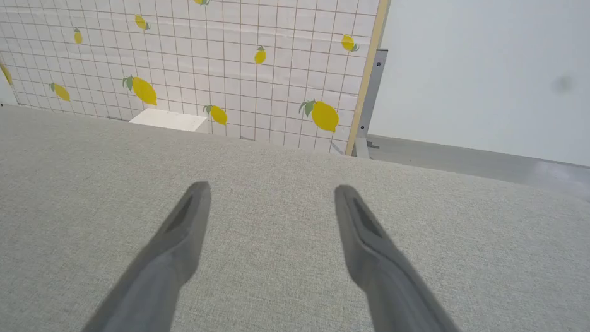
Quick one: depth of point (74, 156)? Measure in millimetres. About 368 mm from the camera.
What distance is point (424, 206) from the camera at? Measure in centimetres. Estimated at 36.6 cm.
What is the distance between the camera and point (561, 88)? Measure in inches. Around 38.4 in.
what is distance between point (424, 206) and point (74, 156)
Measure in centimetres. I get 43.0 cm.
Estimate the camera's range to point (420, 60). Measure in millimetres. Close to 985 mm.
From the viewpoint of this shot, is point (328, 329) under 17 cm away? no
